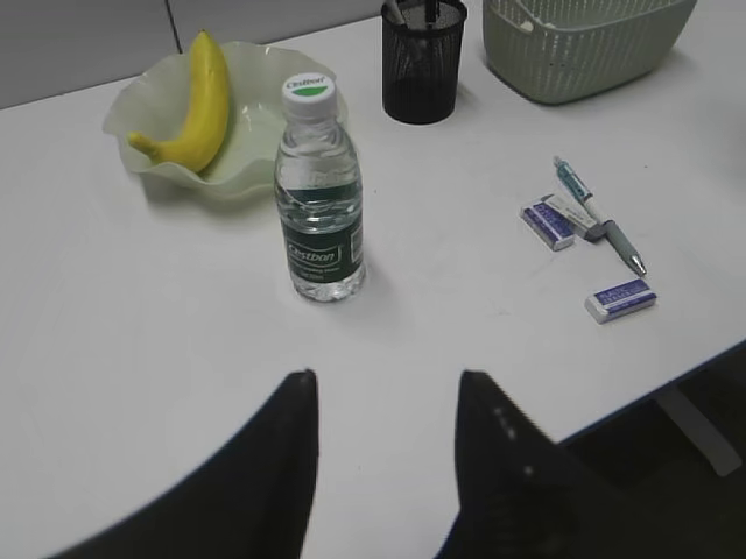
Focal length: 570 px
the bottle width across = 0.056 m
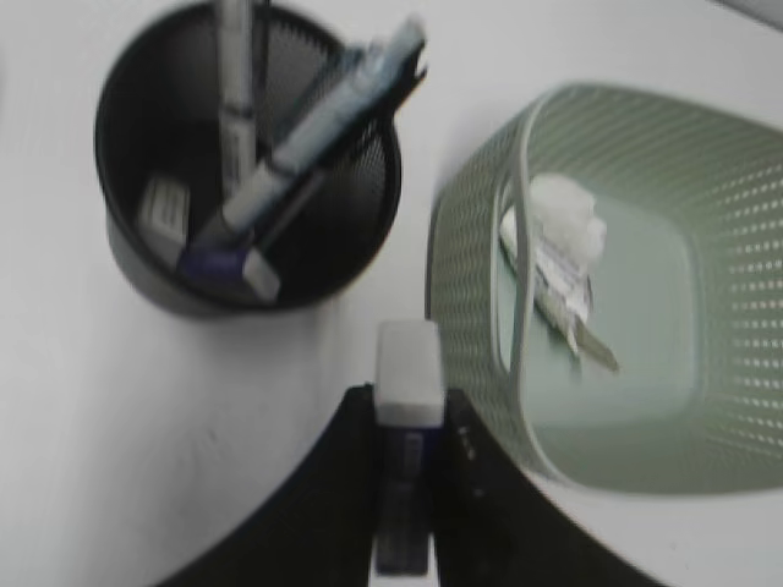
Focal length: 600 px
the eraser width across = 0.012 m
